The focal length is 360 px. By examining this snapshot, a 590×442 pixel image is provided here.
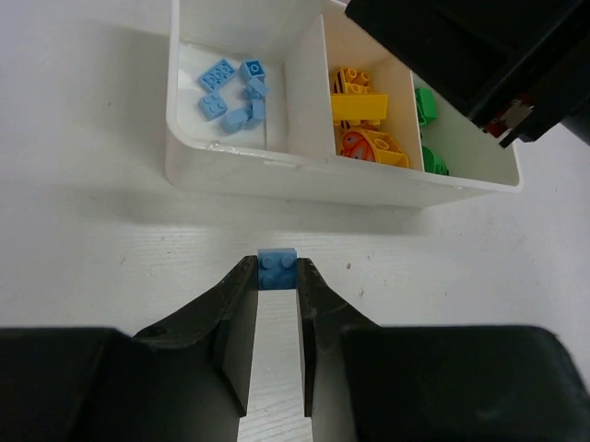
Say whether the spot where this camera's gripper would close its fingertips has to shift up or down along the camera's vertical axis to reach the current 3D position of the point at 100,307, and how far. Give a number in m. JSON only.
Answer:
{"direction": "down", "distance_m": 0.034}

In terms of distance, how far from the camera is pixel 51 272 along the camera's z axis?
0.21 m

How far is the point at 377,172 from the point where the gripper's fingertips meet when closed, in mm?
107

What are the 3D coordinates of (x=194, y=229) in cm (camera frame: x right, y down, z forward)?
(-7.4, 0.3, 25.8)

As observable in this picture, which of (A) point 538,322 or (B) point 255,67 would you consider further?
(A) point 538,322

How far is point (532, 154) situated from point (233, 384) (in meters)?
0.57

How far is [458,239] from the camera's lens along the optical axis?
0.39 m

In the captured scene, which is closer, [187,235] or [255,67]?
[187,235]

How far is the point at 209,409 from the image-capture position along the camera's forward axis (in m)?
0.07

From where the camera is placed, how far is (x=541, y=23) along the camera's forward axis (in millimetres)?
126

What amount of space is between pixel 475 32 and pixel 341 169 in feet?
0.33

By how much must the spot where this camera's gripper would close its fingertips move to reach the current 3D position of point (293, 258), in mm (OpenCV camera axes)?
(4, -3, 3)

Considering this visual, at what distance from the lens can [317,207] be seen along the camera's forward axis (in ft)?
1.02

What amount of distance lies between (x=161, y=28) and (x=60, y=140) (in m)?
0.12

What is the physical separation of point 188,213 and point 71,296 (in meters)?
0.09

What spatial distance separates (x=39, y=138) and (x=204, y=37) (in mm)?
140

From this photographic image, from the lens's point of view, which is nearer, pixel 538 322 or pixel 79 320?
pixel 79 320

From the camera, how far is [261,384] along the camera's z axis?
0.849 feet

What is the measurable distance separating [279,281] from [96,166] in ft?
0.54

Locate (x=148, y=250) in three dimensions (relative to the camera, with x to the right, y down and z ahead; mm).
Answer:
(-99, 17, 241)

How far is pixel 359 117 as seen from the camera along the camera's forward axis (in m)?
0.29

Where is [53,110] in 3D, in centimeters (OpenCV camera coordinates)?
(-15.7, -7.4, 23.0)

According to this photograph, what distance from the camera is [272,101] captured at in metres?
0.31

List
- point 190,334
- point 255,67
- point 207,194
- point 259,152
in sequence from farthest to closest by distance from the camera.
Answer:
point 255,67
point 207,194
point 259,152
point 190,334

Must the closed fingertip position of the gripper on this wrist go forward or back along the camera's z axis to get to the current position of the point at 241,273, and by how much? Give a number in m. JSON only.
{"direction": "back", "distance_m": 0.029}

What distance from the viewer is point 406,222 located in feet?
1.18

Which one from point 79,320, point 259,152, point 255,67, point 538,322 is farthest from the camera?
point 538,322
